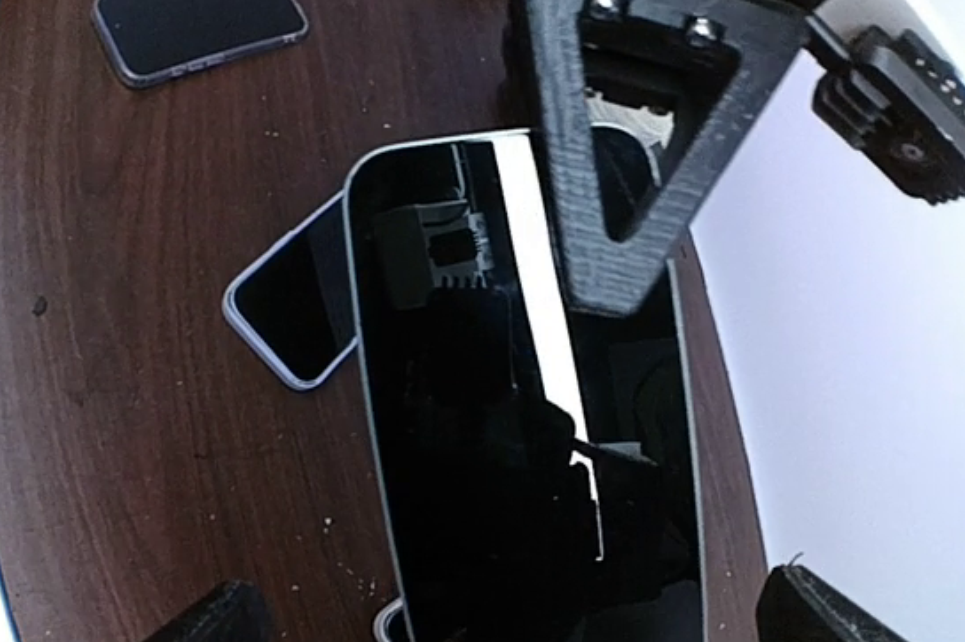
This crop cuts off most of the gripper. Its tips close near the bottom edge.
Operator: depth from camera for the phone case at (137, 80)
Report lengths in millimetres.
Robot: Close to 301mm.
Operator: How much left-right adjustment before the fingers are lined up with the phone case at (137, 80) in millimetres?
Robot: Roughly 223mm left.
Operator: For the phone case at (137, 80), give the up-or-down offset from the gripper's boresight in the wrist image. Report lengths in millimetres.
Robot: It's 84mm up.
